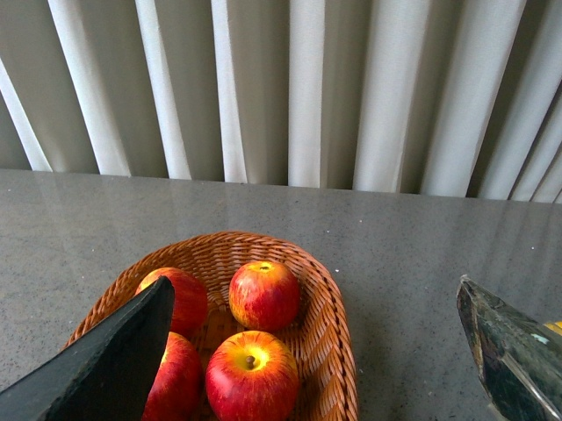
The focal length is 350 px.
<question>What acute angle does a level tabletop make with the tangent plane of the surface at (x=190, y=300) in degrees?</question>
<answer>Approximately 59 degrees</answer>
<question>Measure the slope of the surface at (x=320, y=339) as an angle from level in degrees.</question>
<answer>Approximately 68 degrees</answer>
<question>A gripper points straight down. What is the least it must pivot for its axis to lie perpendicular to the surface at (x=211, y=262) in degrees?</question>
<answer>Approximately 67 degrees</answer>
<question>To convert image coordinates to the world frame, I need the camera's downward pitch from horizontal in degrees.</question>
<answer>Approximately 30 degrees</answer>
